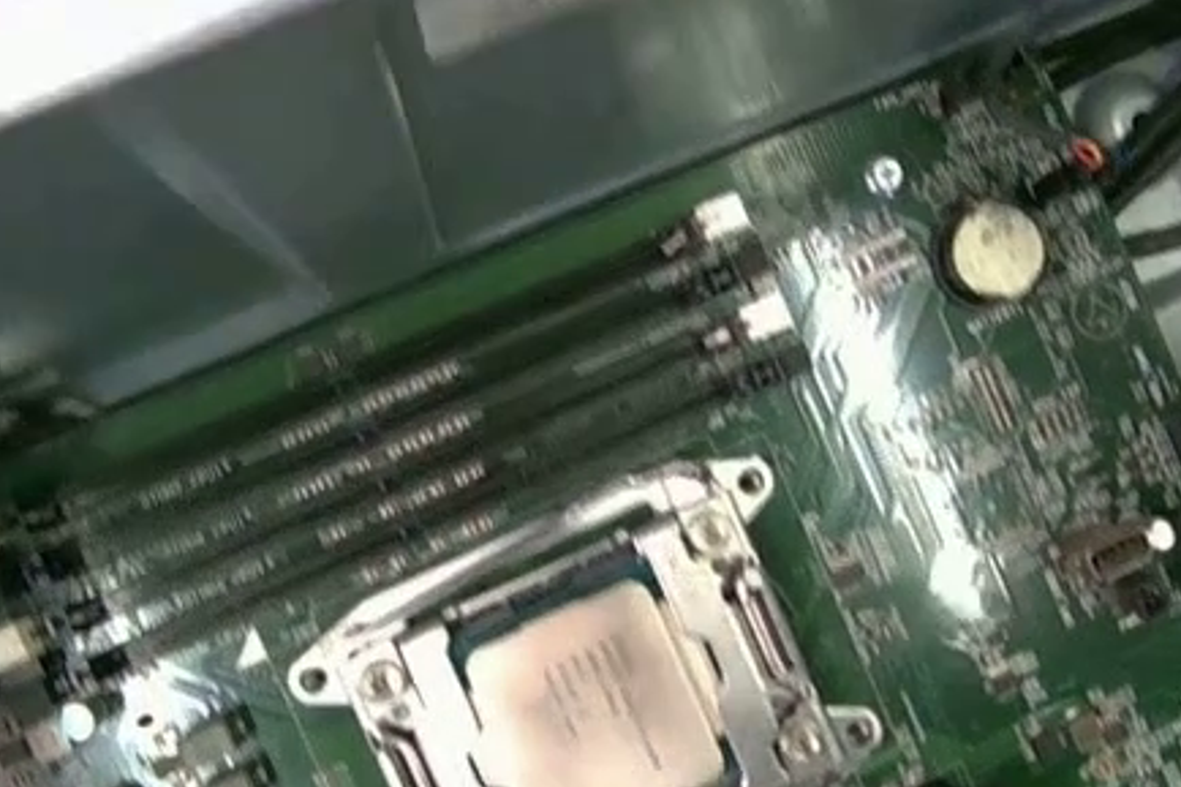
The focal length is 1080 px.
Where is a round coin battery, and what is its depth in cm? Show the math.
Position in the image: (991, 251)
Edge pixels: (937, 253), (1046, 253)
Size in pixels = 1046 − 937 = 109 px
True size ≈ 2.3 cm
Depth = focal length × true size / size in pixels = 1080 × 2.3 / 109 = 22.8 cm
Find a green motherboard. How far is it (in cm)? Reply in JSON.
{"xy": [1040, 589], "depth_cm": 22.7}
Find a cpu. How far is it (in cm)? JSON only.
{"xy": [580, 703], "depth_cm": 20.7}
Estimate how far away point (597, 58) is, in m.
0.137
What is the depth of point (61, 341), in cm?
16.3
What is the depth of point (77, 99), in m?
0.066
